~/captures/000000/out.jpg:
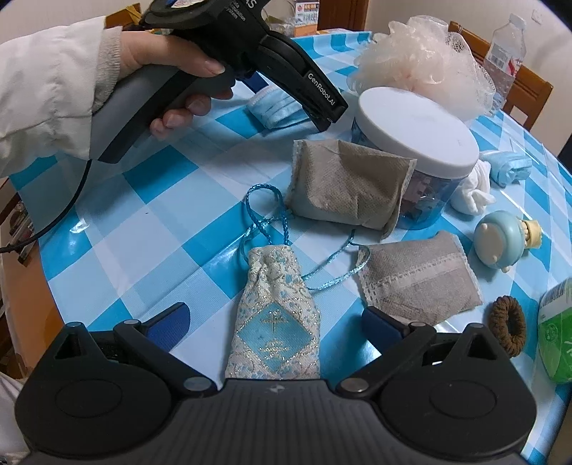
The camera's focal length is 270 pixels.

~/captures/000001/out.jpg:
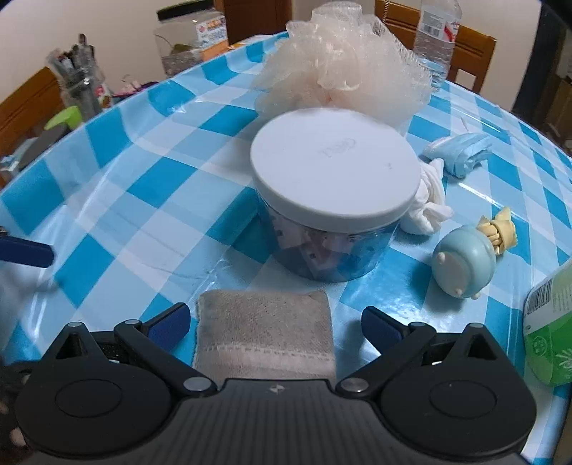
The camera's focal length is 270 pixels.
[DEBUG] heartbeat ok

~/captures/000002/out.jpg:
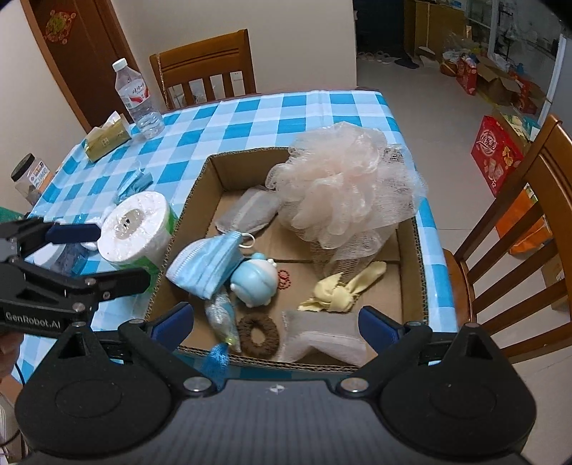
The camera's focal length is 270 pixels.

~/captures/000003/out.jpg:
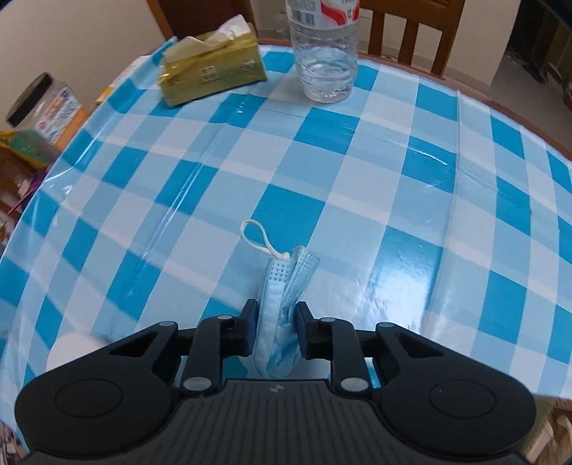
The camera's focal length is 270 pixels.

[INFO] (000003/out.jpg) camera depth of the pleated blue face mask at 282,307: 13.7 centimetres
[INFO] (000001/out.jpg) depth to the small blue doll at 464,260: 13.3 centimetres
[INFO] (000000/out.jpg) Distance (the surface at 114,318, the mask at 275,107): 22.7 centimetres
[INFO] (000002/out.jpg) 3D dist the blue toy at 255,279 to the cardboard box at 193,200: 13.4 centimetres
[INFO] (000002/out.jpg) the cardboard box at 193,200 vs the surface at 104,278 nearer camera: the surface at 104,278
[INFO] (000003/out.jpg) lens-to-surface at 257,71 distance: 28.1 centimetres
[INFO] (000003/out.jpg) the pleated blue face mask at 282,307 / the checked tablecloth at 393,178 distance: 16.8 centimetres
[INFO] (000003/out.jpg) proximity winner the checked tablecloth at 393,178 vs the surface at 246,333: the surface at 246,333
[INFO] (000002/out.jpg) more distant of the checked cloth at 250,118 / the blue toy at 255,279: the checked cloth
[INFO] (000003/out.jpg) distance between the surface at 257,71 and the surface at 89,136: 26.8 centimetres
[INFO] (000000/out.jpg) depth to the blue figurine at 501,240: 14.6 centimetres
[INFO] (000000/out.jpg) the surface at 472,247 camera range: 18.4 centimetres
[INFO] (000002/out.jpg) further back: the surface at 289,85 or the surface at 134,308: the surface at 289,85
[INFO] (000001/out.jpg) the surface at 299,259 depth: 16.0 centimetres
